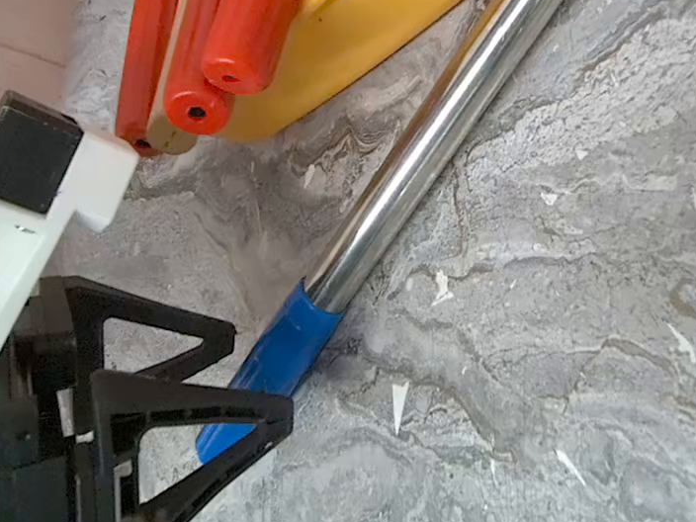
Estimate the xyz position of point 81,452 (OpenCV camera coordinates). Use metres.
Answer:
(-0.084, 0.056, 0.238)

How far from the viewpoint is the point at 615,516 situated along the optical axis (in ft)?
0.70

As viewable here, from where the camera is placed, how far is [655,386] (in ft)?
0.68

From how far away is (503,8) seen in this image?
24.4 cm

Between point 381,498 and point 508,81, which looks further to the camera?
point 381,498

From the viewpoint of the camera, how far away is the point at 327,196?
14.25 inches

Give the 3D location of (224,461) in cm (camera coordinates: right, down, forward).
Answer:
(-4.4, 6.8, 26.8)

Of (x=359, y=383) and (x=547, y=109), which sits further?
(x=359, y=383)

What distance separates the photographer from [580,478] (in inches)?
8.82

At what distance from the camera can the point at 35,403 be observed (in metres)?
0.24

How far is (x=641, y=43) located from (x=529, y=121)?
53mm

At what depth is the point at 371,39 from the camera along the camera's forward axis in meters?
0.30

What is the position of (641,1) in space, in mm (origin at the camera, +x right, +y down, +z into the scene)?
(108, -89, 224)

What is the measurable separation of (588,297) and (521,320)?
30 millimetres

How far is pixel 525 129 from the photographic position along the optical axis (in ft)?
0.85

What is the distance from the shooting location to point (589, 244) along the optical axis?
230 millimetres

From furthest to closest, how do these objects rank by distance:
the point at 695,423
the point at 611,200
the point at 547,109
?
the point at 547,109 > the point at 611,200 > the point at 695,423

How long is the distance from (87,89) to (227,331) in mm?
481

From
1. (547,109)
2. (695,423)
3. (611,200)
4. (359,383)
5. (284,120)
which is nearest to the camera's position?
(695,423)

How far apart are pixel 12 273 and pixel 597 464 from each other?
200 millimetres

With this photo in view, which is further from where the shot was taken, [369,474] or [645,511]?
[369,474]

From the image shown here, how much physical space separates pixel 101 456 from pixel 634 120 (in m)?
0.21

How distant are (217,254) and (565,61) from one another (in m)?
0.27
